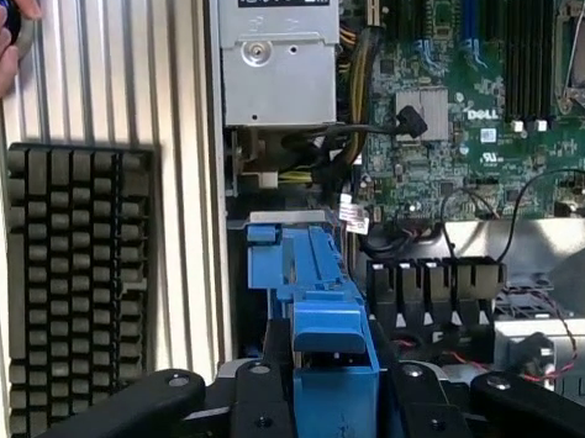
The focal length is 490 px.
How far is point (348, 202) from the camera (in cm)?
37.0
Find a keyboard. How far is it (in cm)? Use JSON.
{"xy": [79, 269], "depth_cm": 42.5}
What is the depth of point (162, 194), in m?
0.446
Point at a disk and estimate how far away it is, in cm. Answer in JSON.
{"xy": [331, 360], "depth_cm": 11.8}
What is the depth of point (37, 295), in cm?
42.3
